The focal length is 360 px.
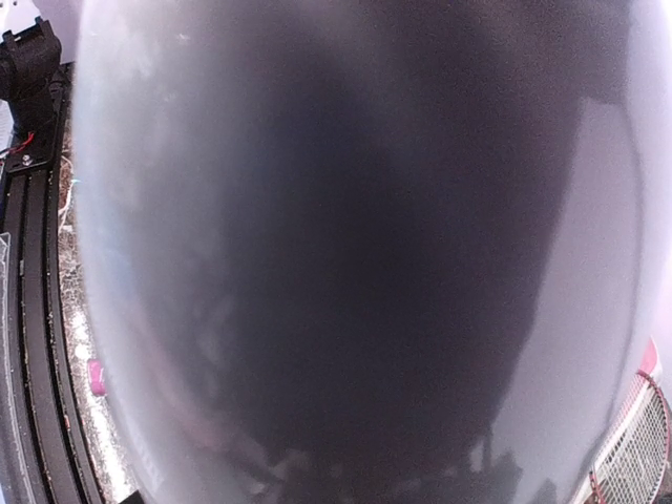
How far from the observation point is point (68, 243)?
299mm

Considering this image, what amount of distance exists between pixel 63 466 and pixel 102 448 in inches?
1.52

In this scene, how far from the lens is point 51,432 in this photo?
20.1 centimetres

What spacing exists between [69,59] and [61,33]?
0.185 feet

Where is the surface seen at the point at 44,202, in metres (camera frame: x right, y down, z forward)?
(-0.316, -0.057, 0.316)

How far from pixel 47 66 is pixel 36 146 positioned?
10.4cm

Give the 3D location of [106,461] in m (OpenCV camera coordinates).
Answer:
(-0.166, 0.157, 0.205)

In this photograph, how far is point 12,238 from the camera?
0.277 meters

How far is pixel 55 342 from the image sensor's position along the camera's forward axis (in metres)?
0.245

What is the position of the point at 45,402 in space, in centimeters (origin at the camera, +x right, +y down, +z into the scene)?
(-22.7, 12.1, 21.2)

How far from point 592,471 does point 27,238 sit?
671 mm

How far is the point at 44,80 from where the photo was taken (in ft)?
1.041

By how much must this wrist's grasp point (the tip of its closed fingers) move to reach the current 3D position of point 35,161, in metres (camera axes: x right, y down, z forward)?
(-0.358, -0.164, 0.238)

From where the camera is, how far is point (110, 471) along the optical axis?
0.201 metres

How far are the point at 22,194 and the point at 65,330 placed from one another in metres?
0.191

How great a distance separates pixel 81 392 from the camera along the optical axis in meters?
0.229

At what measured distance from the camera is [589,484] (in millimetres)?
269

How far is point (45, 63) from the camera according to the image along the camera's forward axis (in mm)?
297

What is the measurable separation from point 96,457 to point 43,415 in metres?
0.057
